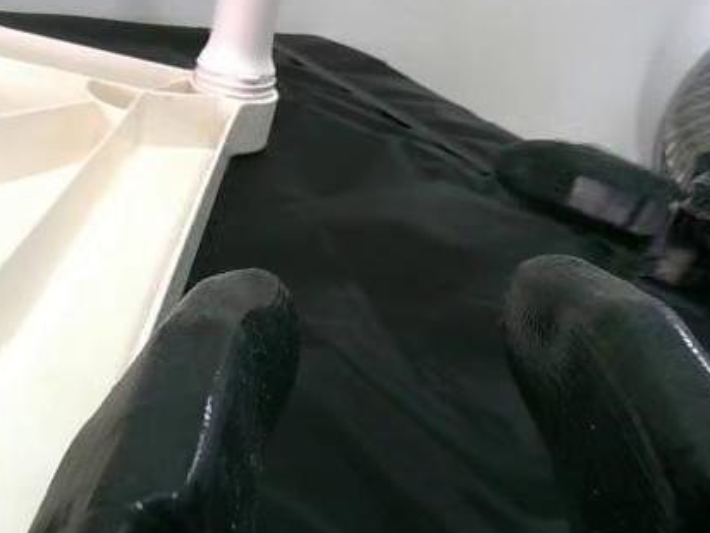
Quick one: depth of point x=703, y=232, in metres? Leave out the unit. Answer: 0.250
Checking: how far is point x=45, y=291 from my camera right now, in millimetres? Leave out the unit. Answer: 212
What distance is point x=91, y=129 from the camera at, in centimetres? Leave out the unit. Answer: 31.8
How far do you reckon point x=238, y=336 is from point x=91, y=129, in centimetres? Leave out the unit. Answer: 27.7
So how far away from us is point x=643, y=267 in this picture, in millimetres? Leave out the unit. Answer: 274
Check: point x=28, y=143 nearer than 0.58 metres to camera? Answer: yes
